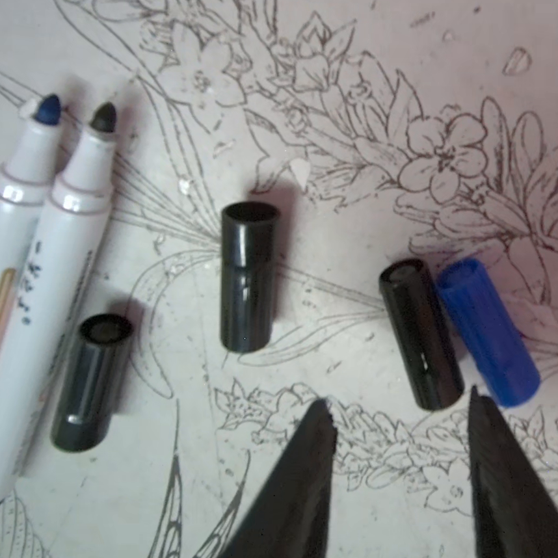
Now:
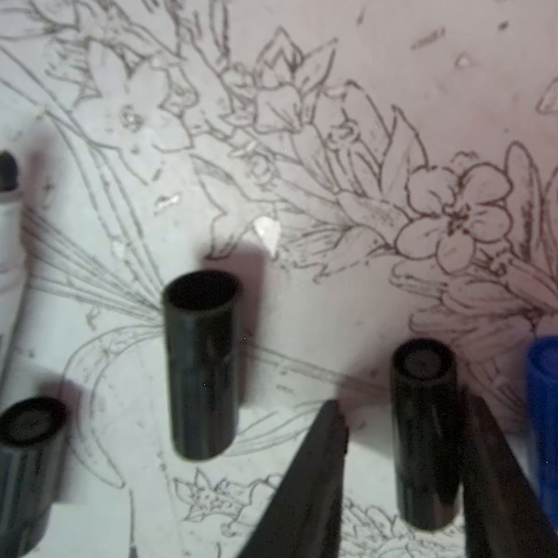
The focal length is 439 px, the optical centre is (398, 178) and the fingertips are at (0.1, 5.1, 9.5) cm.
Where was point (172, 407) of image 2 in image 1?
[223, 307]
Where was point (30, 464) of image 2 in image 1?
[106, 362]
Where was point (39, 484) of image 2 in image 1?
[108, 384]
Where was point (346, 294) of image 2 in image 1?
[359, 222]
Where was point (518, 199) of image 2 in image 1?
[491, 142]
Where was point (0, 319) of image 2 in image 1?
[93, 237]
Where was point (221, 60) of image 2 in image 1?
[270, 36]
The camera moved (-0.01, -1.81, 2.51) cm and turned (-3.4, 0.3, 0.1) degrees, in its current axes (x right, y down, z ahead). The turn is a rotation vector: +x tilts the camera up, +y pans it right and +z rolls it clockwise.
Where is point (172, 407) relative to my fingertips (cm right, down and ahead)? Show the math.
Same point in image 1: (223, 307)
Lens distortion: small
Without the rotation = (223, 307) rotated by (3.4, -0.3, -0.1) degrees = (223, 280)
Shift in y = 280 - 407 = -127 px
Pixels from centre = 280 - 178 = 102 px
Depth = (focal length * move down - pixels from centre * move ahead) / shift = (439 * (-1.81) - 102 * 2.51) / (-127) = (-794.59 - 256.02) / (-127) = -1050.61 / (-127) = 8.3 cm
Right of the camera ≈ -4.3 cm
Down from the camera ≈ 4.0 cm
Offset = (right, down, depth) - fingertips = (-4.3, 4.0, 8.3) - (0.1, 5.1, 9.5) = (-4.4, -1.1, -1.2) cm
Would the fingertips close on that exact spot? maybe
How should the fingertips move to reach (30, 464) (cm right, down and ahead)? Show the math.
Same point in image 1: (106, 362)
Lens distortion: small
Without the rotation = (106, 362) rotated by (3.4, -0.3, -0.1) degrees = (110, 333)
Shift in y = 333 - 464 = -131 px
Pixels from centre = 333 - 178 = 155 px
Depth = (focal length * move down - pixels from centre * move ahead) / shift = (439 * (-1.81) - 155 * 2.51) / (-131) = (-794.59 - 389.05) / (-131) = -1183.64 / (-131) = 9.0 cm
Right of the camera ≈ -7.6 cm
Down from the camera ≈ 5.5 cm
Offset = (right, down, depth) - fingertips = (-7.6, 5.5, 9.0) - (0.1, 5.1, 9.5) = (-7.7, 0.4, -0.5) cm
Would the fingertips close on that exact spot? no
